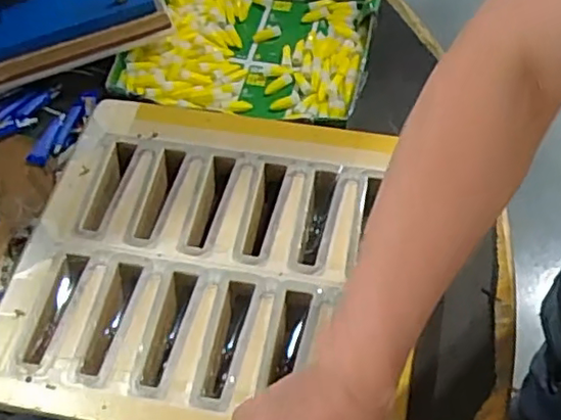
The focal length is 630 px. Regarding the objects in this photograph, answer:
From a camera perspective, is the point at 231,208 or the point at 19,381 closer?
the point at 19,381

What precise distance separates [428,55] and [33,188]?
43.3 cm

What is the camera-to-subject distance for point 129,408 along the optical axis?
0.500 metres

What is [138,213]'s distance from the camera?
23.00 inches

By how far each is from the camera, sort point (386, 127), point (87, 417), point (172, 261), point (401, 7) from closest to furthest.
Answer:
point (87, 417)
point (172, 261)
point (386, 127)
point (401, 7)

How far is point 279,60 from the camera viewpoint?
27.62 inches

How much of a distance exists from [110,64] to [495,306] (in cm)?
47.1

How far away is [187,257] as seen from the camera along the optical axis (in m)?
0.557

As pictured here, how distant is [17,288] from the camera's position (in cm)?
55.5

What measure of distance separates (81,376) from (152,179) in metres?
0.182

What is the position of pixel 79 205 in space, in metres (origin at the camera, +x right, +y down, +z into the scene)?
(-0.181, -0.005, 0.595)

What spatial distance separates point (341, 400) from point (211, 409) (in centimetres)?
14.7

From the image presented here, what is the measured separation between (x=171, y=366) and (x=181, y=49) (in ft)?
1.146

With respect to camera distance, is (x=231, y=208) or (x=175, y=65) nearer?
(x=231, y=208)

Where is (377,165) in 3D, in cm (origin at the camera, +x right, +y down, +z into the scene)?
(9.0, -4.2, 57.3)

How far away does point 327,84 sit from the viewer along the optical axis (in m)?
0.651

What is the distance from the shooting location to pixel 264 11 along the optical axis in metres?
0.728

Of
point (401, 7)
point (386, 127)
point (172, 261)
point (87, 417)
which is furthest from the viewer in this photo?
point (401, 7)

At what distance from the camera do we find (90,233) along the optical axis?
0.573 meters

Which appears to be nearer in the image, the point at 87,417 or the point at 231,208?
the point at 87,417

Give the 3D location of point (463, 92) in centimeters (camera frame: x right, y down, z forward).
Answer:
(10.1, -6.5, 33.6)

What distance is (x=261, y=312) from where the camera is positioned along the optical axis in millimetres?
525

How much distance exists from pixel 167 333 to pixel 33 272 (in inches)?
5.13
